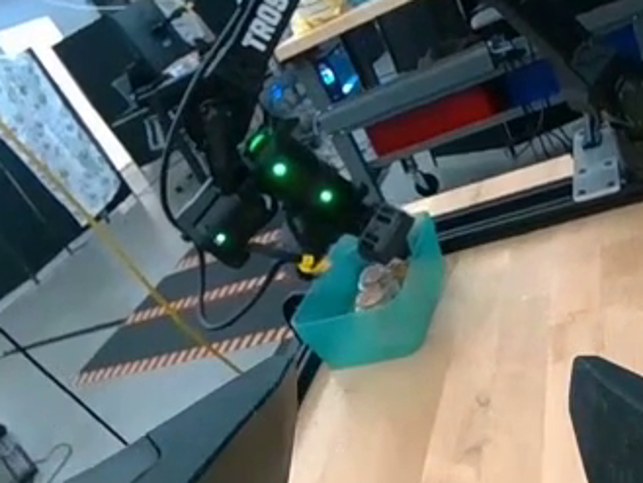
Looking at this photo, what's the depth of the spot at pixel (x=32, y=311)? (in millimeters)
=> 4939 mm
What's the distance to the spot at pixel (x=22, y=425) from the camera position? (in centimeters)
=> 319.4 cm
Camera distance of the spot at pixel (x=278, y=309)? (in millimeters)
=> 2886 mm
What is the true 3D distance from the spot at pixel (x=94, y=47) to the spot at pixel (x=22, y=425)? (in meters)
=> 3.261 m
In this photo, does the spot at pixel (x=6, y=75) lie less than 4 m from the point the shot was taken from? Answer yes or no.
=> no
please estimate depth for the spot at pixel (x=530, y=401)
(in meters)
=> 0.479 m
